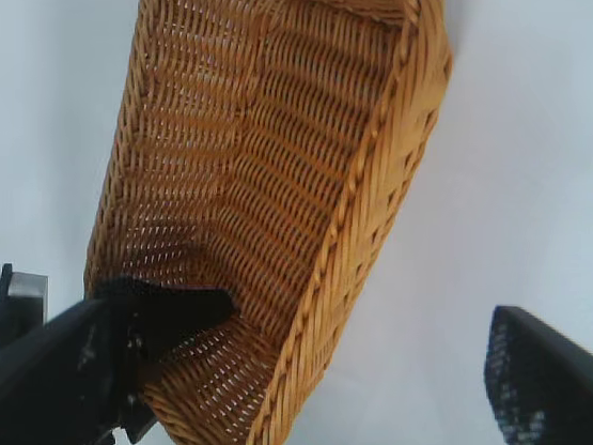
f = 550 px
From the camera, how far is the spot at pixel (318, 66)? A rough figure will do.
325 mm
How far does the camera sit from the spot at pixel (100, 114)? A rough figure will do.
503 mm
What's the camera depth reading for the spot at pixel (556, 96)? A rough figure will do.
252 mm
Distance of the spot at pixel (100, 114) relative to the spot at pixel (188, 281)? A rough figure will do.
200 mm
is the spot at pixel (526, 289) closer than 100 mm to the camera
No
